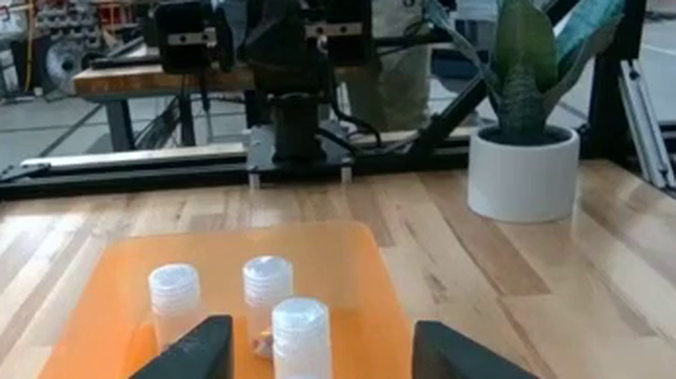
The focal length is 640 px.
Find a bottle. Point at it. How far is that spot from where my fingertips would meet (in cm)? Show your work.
Where the fingertips would meet: at (333, 354), depth ≈ 11.0 cm
Bottle: at (266, 270), depth ≈ 40.4 cm
Forward = object depth − fingertip depth = 40.4 − 11.0 = 29.4 cm
Right of the fingertips ≈ -1.5 cm
Down from the fingertips ≈ -0.2 cm
Straight-line distance = √(forward² + right² + down²) = √(29.4² + (-1.5)² + (-0.2)²) = 29.4 cm
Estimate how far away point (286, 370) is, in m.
0.355
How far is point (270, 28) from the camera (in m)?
0.502
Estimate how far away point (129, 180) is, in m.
0.771
